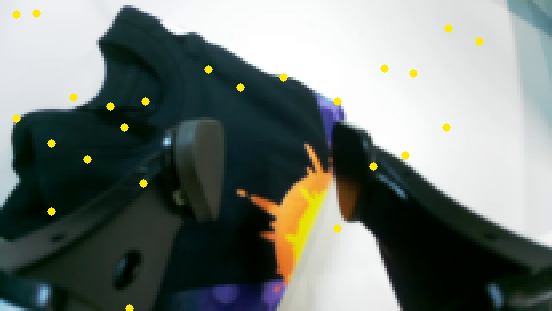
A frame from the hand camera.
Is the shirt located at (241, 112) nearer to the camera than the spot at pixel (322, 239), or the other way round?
the shirt located at (241, 112)
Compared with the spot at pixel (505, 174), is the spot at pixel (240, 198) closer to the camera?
yes
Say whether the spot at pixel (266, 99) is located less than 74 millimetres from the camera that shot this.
no
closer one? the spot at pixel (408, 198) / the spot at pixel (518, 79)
the spot at pixel (408, 198)
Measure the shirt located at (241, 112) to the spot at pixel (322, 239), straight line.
126 millimetres
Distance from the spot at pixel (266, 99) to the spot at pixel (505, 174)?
269 millimetres
